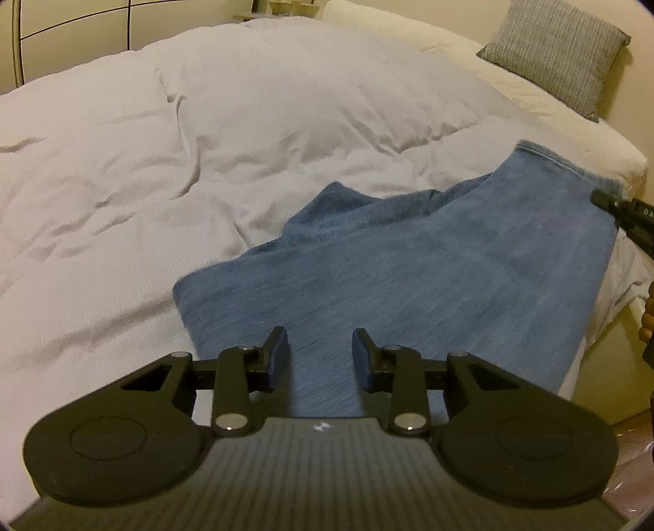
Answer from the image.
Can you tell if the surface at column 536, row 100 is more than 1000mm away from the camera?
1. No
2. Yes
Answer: 1
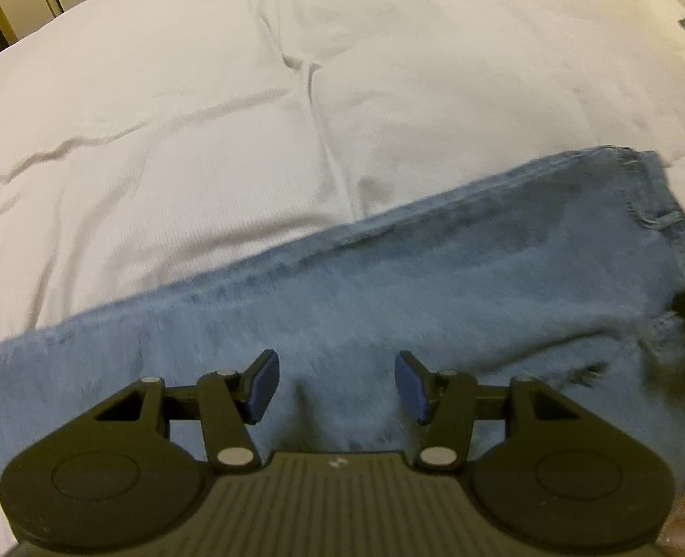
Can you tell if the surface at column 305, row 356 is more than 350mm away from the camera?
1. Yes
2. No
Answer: 2
